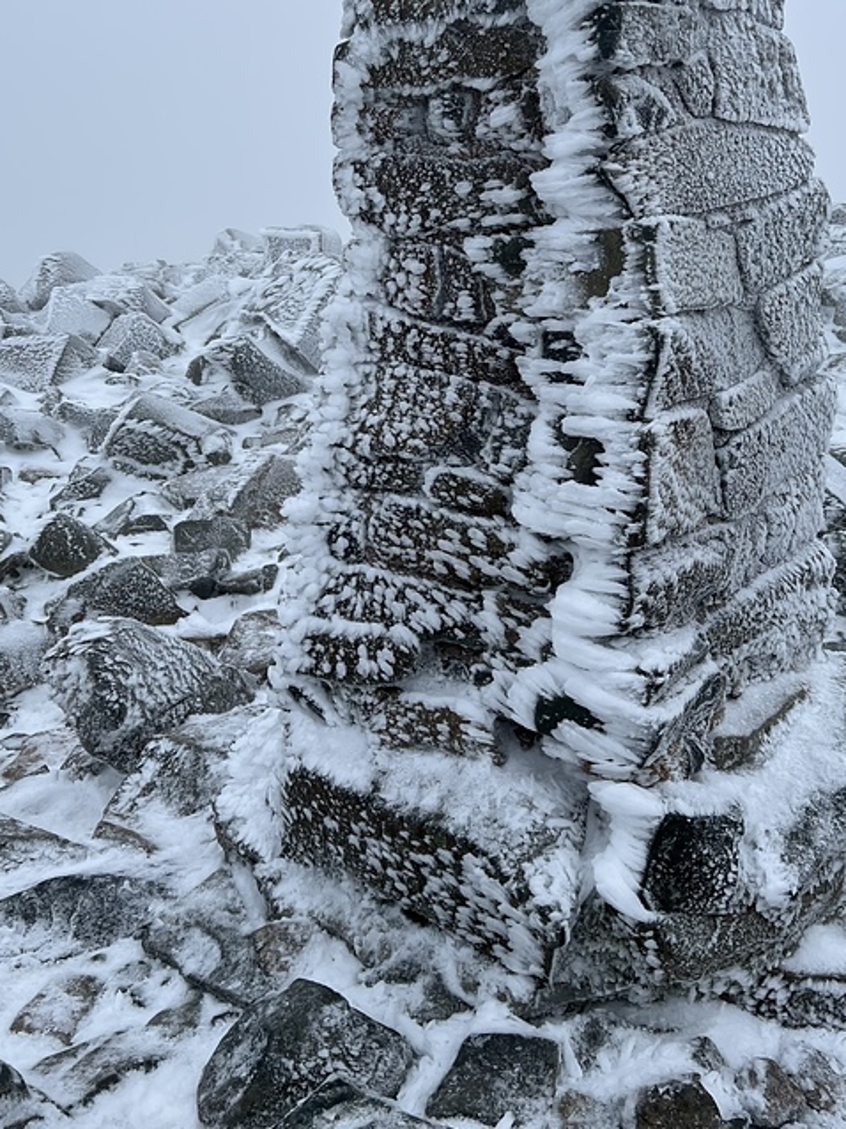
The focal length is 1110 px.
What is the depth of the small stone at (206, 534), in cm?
442.2
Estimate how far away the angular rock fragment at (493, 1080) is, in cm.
191.1
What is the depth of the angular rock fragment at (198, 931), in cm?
226.8
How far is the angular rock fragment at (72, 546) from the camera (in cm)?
430.5
